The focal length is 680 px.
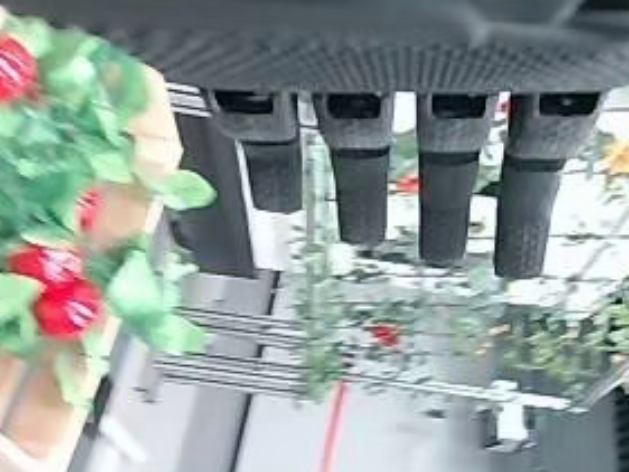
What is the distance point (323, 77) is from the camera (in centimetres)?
8.3

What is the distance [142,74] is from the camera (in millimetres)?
635

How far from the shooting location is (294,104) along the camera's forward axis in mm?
141

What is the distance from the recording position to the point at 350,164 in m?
0.151
